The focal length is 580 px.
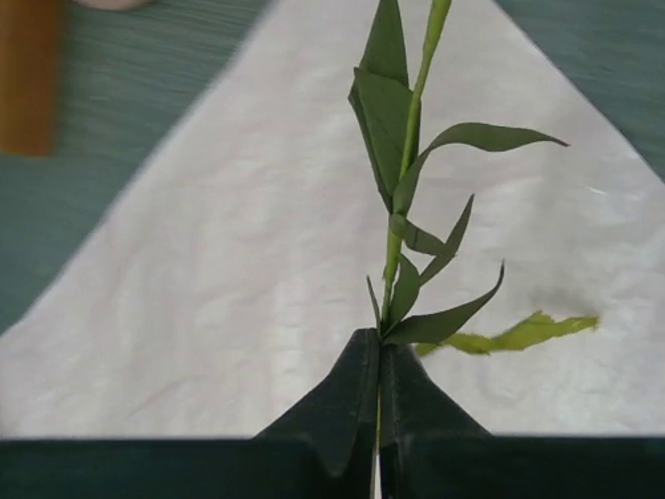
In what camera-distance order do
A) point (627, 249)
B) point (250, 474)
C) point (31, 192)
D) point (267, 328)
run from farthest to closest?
point (31, 192)
point (267, 328)
point (627, 249)
point (250, 474)

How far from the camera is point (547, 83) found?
31.6 centimetres

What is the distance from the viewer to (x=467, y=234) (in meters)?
0.34

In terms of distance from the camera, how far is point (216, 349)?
424mm

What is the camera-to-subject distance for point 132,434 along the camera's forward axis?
18.04 inches

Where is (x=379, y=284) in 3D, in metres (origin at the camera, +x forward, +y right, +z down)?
(0.365, 0.031, 0.022)

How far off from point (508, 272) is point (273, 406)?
19.0 cm

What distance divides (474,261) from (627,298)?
0.288 feet

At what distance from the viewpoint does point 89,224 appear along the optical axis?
0.47 metres

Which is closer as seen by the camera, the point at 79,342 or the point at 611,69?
the point at 611,69

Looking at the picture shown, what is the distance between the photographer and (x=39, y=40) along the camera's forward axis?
1.528 feet

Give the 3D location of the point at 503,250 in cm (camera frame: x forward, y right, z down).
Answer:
(33.0, 10.0, 0.1)

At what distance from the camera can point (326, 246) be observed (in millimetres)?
382

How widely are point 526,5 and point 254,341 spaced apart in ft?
0.90

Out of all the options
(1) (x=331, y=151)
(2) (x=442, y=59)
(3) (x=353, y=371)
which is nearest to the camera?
(3) (x=353, y=371)

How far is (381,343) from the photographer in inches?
5.11

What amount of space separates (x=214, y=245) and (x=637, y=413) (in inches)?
11.58

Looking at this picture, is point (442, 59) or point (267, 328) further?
point (267, 328)

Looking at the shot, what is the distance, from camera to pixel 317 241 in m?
0.39

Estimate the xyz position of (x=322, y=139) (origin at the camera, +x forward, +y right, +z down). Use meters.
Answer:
(0.380, -0.005, -0.071)

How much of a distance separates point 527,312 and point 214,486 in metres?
0.32

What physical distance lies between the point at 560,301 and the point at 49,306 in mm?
404
